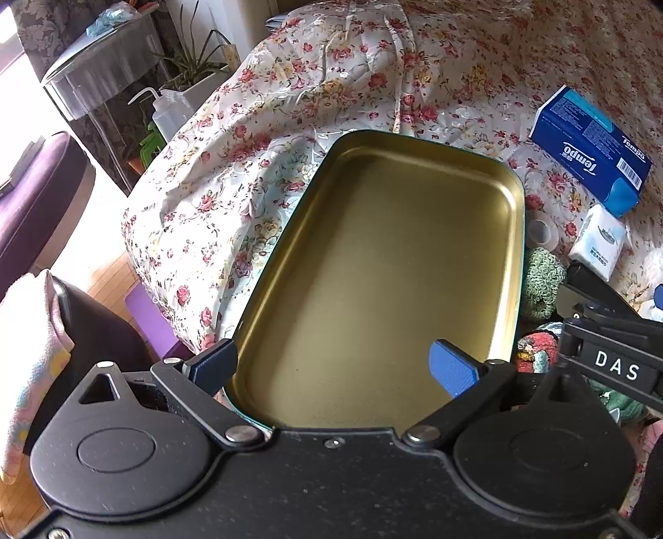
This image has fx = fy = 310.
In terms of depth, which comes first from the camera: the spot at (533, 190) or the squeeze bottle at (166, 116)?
The spot at (533, 190) sits closer.
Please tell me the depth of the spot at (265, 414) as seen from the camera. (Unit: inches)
I'd say 8.8 in.
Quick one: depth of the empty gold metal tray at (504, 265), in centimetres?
Maybe 25.5 cm.
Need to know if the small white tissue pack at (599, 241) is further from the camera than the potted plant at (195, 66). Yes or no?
no
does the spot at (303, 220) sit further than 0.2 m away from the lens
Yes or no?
yes
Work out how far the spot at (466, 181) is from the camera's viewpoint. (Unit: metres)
Its depth is about 0.299 m.
